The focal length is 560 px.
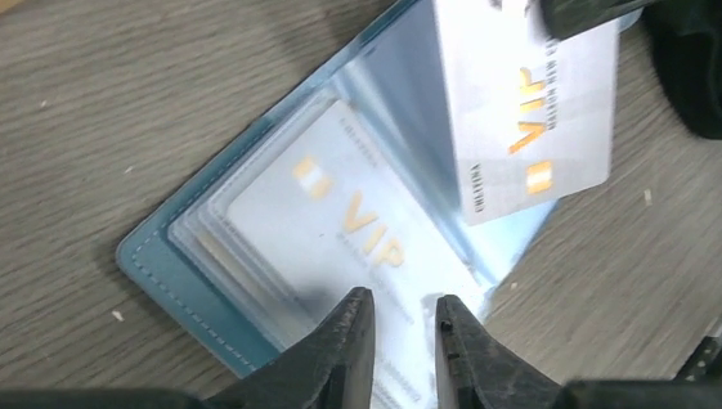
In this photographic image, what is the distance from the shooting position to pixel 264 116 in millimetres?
167

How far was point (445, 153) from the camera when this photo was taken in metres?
0.19

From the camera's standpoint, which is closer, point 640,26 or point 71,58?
point 71,58

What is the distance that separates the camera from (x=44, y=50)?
0.463 ft

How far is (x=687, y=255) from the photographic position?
29.7 centimetres

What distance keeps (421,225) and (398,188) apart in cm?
1.5

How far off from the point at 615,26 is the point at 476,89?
0.04m

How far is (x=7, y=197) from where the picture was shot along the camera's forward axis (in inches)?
5.29

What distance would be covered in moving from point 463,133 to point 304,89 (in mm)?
51

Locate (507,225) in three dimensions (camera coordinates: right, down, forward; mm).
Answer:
(56, 8, 207)

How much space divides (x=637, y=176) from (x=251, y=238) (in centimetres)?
21.6

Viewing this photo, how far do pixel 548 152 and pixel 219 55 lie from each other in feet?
0.34

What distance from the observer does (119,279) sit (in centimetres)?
14.5

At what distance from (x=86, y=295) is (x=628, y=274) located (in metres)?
0.24

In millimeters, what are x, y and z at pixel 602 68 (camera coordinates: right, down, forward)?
(73, -41, 163)

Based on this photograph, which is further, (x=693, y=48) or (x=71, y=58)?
(x=693, y=48)

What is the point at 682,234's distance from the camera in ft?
0.97

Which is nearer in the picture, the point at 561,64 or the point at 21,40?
the point at 21,40

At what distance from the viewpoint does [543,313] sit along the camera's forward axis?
0.752ft

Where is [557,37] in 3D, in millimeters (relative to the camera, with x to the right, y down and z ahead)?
(54, -45, 150)

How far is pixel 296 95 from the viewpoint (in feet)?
0.57

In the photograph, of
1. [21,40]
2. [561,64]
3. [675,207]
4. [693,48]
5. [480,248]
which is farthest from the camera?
[675,207]

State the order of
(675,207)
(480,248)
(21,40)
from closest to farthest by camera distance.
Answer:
(21,40)
(480,248)
(675,207)
